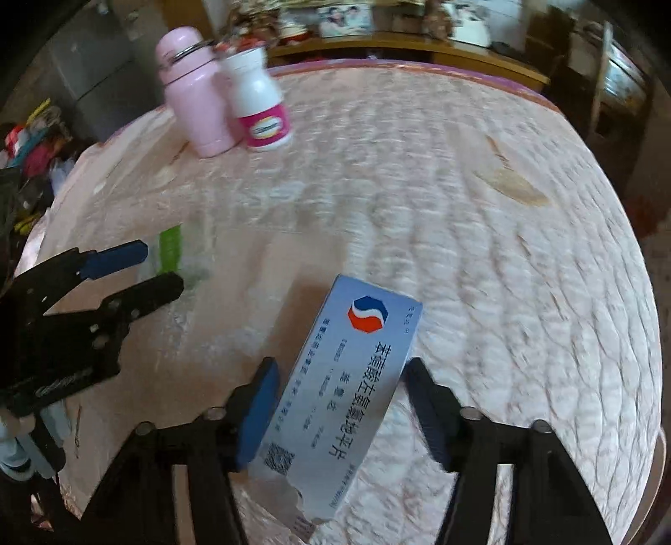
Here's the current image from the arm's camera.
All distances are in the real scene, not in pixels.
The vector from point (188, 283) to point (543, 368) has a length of 23.6 centimetres.
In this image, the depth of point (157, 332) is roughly 15.1 centimetres.
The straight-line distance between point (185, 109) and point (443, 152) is 25.5 centimetres.
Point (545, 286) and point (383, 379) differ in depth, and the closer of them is point (383, 379).
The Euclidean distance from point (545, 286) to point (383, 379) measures 12.5 centimetres.
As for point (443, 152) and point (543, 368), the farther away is point (443, 152).
